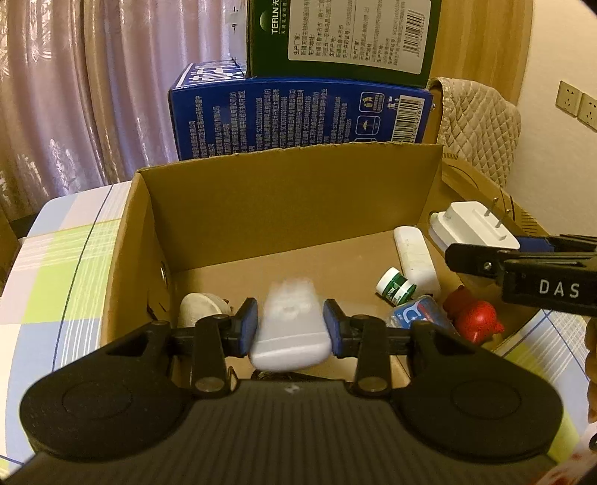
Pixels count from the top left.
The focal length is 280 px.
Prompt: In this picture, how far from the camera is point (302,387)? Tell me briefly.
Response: It's roughly 2.4 in from the lens.

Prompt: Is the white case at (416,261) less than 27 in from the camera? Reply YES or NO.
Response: YES

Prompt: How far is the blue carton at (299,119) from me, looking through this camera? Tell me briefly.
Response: 10.0 in or so.

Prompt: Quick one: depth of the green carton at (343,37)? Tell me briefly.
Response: Maybe 8.2 in.

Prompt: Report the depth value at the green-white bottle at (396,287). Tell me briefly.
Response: Around 10.3 in.

